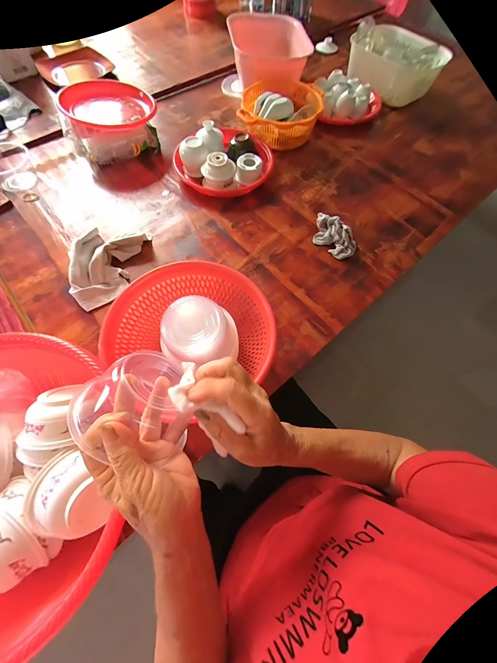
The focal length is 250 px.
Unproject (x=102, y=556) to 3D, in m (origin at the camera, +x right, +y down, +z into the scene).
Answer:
(-0.151, 0.232, 0.262)

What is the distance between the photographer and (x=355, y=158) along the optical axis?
0.715 m

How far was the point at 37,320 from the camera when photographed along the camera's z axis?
0.485 m

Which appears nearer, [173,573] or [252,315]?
[173,573]

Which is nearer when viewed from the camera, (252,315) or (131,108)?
(252,315)

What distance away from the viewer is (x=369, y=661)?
158 millimetres

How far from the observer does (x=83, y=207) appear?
604mm

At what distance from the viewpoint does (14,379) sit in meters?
0.373

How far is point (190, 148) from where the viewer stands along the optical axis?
60.9 centimetres

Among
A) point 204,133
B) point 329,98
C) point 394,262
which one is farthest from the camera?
point 329,98

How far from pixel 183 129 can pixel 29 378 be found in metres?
0.766

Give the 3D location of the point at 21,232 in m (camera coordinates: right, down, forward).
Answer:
(-0.510, -0.223, 0.570)

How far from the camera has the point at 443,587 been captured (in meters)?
0.171

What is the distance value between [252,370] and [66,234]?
518mm

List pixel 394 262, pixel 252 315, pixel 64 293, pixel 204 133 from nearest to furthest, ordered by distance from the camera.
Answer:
1. pixel 252 315
2. pixel 64 293
3. pixel 394 262
4. pixel 204 133

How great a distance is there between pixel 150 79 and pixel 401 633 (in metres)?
1.273

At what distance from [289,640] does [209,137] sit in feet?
2.826

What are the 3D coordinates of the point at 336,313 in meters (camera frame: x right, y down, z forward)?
(0.180, -0.038, 0.521)

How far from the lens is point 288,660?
0.636 ft

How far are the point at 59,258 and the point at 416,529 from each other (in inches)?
28.09

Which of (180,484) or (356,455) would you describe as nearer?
(180,484)

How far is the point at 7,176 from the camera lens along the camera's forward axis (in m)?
0.619

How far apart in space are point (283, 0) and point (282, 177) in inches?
35.55
